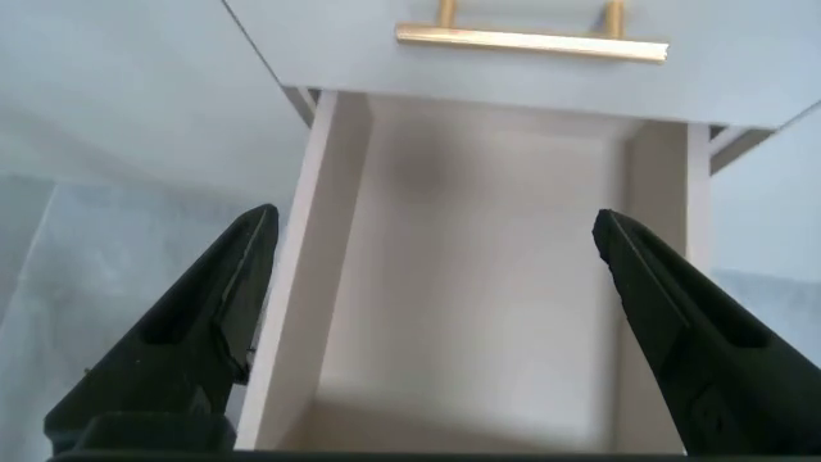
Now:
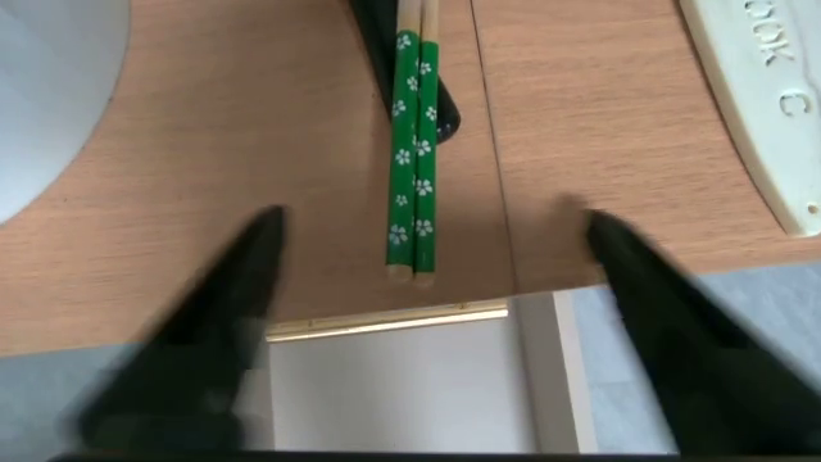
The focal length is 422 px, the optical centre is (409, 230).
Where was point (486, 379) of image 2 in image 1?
[568, 284]
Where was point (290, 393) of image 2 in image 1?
[360, 239]
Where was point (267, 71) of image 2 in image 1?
out of view
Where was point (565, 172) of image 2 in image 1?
out of view
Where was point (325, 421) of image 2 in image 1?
[385, 277]
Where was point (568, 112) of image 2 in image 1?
out of view
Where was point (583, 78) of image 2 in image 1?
out of view
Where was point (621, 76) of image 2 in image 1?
out of view
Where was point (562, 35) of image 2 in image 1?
out of view
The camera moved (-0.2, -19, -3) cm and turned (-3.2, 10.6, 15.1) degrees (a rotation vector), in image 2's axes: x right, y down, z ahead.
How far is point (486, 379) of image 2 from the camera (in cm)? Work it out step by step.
Same point in image 1: (568, 284)
Lens distortion: small
Without the rotation = (568, 284) rotated by (3.2, -10.6, -15.1) degrees = (489, 227)
Parallax in y = 227 - 379 = -152 px
Pixels from centre = 227 - 230 = -3 px
Depth = (focal length * move down - pixels from centre * move ahead) / parallax = (422 * (-19) - (-3) * (-3)) / (-152) = (-8018 - 9) / (-152) = -8027 / (-152) = 52.8 cm
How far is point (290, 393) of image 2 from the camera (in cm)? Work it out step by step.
Same point in image 1: (360, 239)
Lens distortion: small
Without the rotation = (360, 239) rotated by (3.2, -10.6, -15.1) degrees = (280, 239)
Parallax in y = 239 - 393 = -154 px
Pixels from centre = 239 - 230 = 9 px
Depth = (focal length * move down - pixels from centre * move ahead) / parallax = (422 * (-19) - 9 * (-3)) / (-154) = (-8018 - (-27)) / (-154) = -7991 / (-154) = 51.9 cm
